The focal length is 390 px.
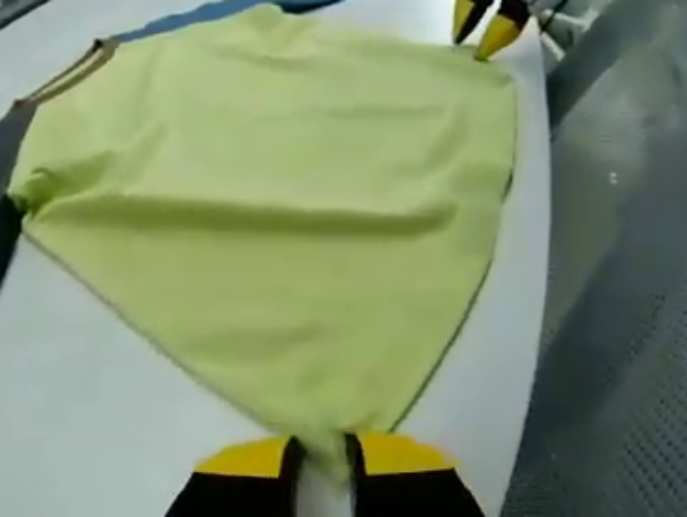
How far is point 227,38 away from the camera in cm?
31.2

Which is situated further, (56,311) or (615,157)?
(615,157)

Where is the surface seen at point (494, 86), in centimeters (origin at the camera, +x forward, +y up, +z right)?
(26.7, 13.1, 11.7)

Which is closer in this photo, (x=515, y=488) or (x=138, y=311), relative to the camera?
(x=515, y=488)

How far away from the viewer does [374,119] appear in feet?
0.764

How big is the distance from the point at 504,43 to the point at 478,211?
19.3 cm

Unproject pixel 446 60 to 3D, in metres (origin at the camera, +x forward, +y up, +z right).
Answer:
(0.288, 0.162, 0.086)

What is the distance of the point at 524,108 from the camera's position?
255 mm

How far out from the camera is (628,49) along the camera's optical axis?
8.25 inches

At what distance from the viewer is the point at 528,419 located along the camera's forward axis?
129mm

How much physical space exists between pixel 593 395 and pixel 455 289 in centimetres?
7.1

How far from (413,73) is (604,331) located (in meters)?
0.225

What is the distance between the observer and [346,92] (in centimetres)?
25.3

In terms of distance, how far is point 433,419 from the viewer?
128 mm

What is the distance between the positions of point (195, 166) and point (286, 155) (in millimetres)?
51

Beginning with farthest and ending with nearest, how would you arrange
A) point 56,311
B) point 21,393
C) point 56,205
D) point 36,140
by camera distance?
point 36,140
point 56,205
point 56,311
point 21,393

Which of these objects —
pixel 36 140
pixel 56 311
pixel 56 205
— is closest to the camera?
pixel 56 311

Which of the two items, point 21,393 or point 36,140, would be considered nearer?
point 21,393

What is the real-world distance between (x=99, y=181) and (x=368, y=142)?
152 mm

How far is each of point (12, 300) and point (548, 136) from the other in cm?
34.0

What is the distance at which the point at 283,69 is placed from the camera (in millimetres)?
272

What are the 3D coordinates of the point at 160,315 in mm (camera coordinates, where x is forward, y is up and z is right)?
(147, -23, -74)

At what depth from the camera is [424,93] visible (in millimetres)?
255
